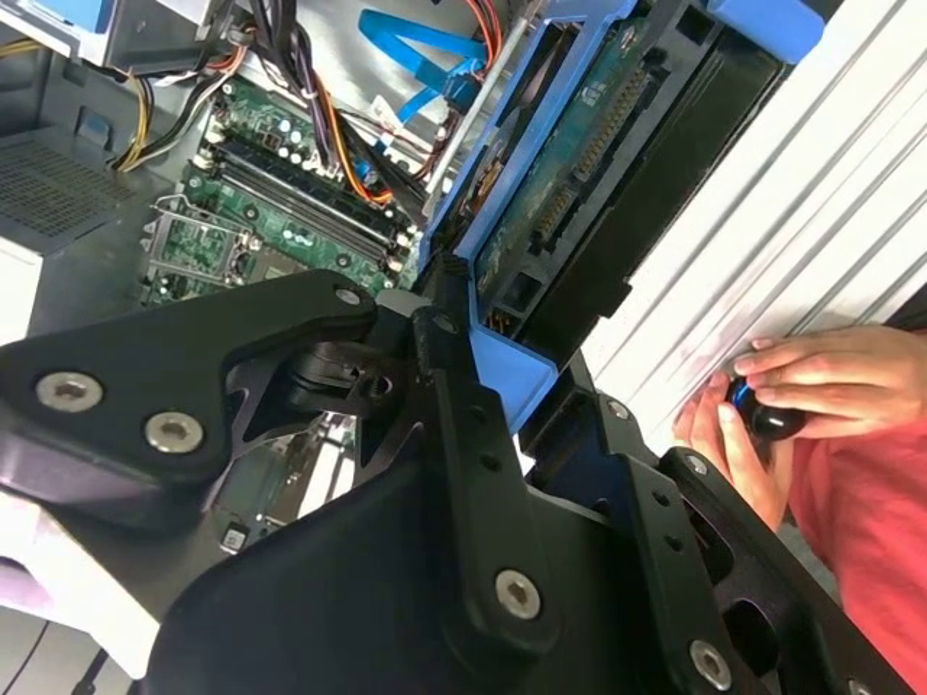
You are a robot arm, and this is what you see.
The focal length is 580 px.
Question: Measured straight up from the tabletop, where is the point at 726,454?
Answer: Its height is 5.4 cm.

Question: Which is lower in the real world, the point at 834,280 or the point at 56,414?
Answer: It's the point at 834,280.

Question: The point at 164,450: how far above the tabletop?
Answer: It's 37.8 cm up.

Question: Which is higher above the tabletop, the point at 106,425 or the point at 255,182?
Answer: It's the point at 106,425.

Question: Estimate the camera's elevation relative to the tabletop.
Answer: The camera is at 43.0 cm.

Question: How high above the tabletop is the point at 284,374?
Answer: Its height is 34.0 cm.

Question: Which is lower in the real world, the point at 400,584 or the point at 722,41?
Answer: The point at 722,41 is lower.

